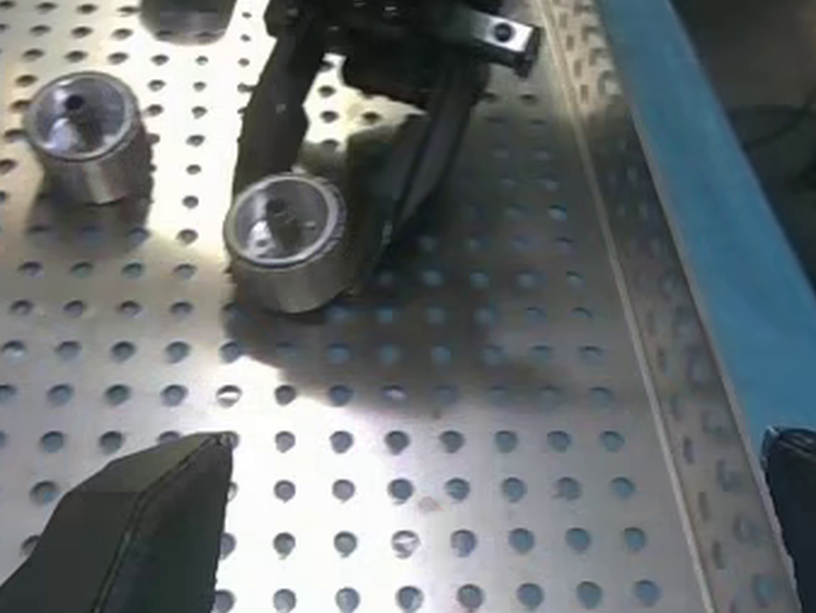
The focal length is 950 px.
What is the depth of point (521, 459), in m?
0.247
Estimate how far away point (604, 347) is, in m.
0.271
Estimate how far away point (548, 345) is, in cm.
26.9
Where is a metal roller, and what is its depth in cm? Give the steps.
Location: (88, 134)
Edge pixels: (78, 72), (96, 202)
Size in the image = √((96 − 78)² + (202 − 72)²) = 131 px
Actual size ≈ 4.0 cm
Depth = focal length × actual size / size in the image = 950 × 4.0 / 131 = 29.0 cm
